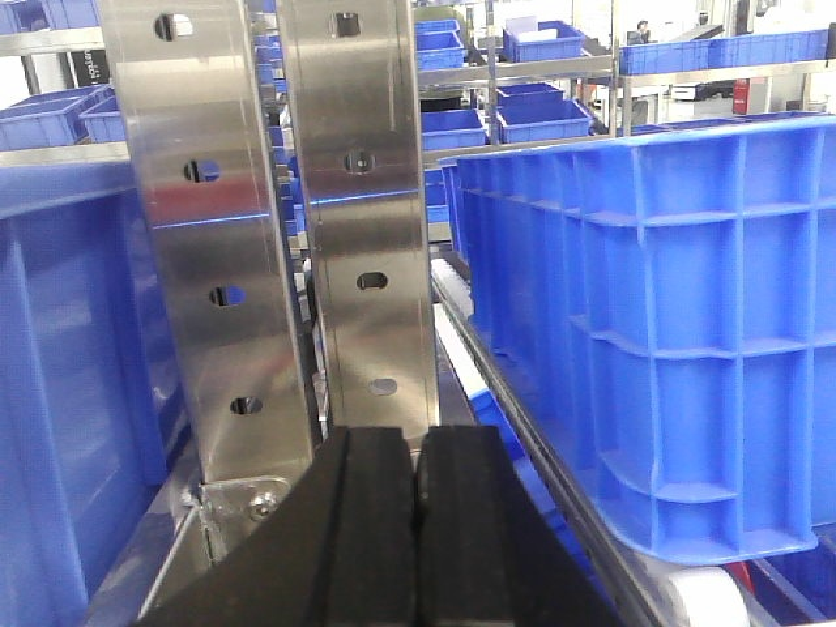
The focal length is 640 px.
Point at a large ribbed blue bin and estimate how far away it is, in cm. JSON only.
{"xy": [666, 328], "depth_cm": 23.2}
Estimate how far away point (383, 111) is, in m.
0.243
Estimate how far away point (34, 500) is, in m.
0.216
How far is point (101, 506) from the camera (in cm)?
25.8
